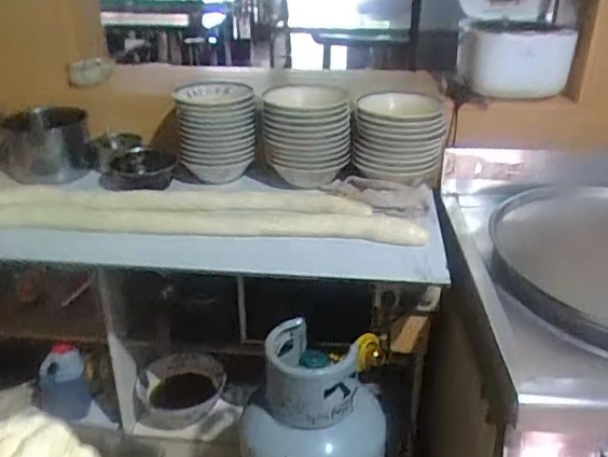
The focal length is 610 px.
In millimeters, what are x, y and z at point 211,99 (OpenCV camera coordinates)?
(-235, -328, 1543)

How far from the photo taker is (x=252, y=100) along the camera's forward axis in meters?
1.465

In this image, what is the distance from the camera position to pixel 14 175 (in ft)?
5.263

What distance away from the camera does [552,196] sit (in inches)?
59.11

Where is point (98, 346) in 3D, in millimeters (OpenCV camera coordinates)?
(-544, 312, 1603)

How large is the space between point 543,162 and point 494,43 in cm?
38.9

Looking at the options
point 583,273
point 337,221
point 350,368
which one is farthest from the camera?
point 583,273

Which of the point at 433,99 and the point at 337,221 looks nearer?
the point at 337,221

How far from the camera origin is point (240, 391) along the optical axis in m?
1.759

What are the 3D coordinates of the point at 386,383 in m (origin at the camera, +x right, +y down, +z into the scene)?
(0.210, 0.393, 1.539)

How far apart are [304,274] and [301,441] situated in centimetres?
32.5

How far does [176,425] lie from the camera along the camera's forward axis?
64.18 inches

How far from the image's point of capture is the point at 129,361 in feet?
5.327

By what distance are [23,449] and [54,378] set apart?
105.0cm

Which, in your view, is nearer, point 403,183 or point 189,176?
point 403,183

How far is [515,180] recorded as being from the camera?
1.510 m

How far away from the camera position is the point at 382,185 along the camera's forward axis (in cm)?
142.7

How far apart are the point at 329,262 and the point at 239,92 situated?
54.3 cm

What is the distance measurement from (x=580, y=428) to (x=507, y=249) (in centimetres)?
56.1

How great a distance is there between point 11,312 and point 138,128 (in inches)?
24.57

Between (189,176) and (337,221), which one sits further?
(189,176)

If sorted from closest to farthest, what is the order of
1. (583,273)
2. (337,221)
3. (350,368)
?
(350,368), (337,221), (583,273)

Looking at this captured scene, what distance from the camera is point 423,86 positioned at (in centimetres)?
165.4
